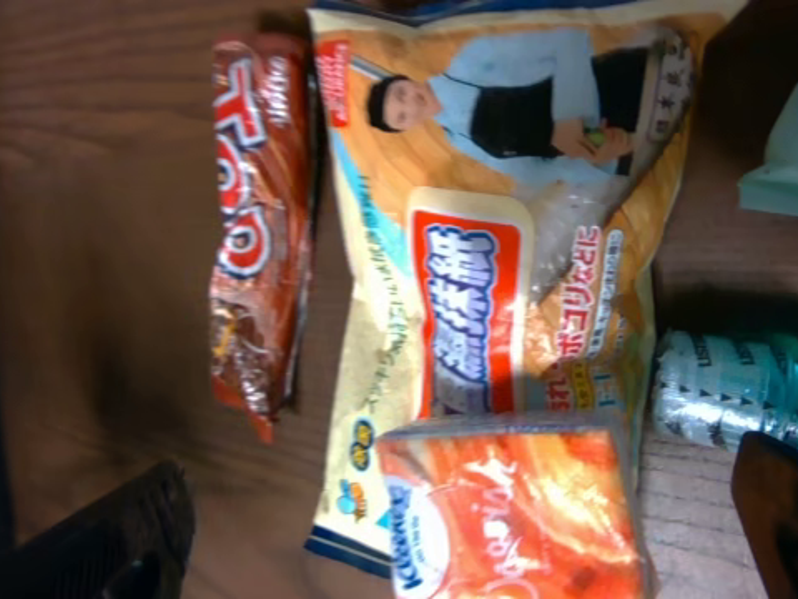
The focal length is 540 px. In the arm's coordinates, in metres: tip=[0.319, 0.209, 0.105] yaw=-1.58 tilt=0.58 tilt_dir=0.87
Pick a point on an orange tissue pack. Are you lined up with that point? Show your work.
Orange tissue pack: at (511, 516)
Going straight down, the gripper lands at: (539, 413)
Offset right in the picture ≈ -0.006 m
Offset up in the picture ≈ -0.027 m
Picture right, in the arm's axes = (cos(yaw), sin(yaw)) = (cos(-1.58), sin(-1.58)) = (-0.009, -1.000)
Picture up, in the arm's axes = (-sin(yaw), cos(yaw)) = (1.000, -0.009)
Move = offset right × picture right + offset up × picture up = -0.006 × (-0.009, -1.000) + (-0.027) × (1.000, -0.009) = (-0.027, 0.006) m
Target = tip + move = (0.319, 0.209) + (-0.027, 0.006) = (0.292, 0.215) m
Distance to move = √((-0.027)² + 0.006²) = 0.028 m
Lined up (within 0.02 m)? 0.028 ≥ 0.02, so no
